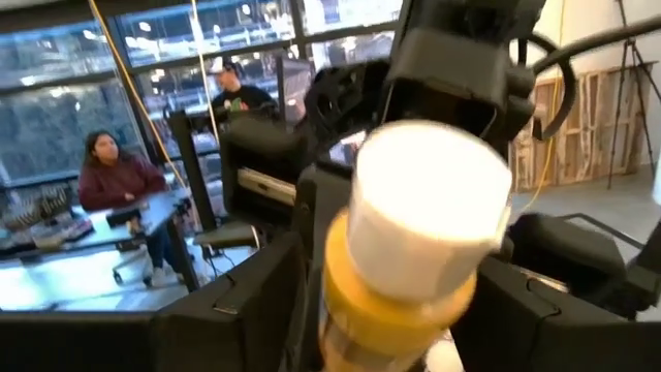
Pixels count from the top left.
Query: Please tell me whether the point at (138, 126) or the point at (162, 303) is farther from the camera.
Result: the point at (138, 126)
Query: Please tell me whether the point at (42, 301) or the point at (238, 183) is farther from the camera.
Result: the point at (42, 301)
Query: Please tell me whether the point at (451, 153) or the point at (138, 236) is farther from the camera.
Result: the point at (138, 236)
Query: What distance separates the point at (238, 183) from the point at (138, 236) in feet? Round it.
Result: 6 ft
Query: Not the pixel distance, the real one: how far is the point at (162, 303) from the point at (232, 23) in feet? Round it.
Result: 8 ft
Query: Distance of the point at (232, 23) from the lens in feet? Round it.
Result: 10 ft
Query: Let me check the distance from the point at (451, 153) to the point at (42, 301). [feet] Round it.
Result: 12 ft
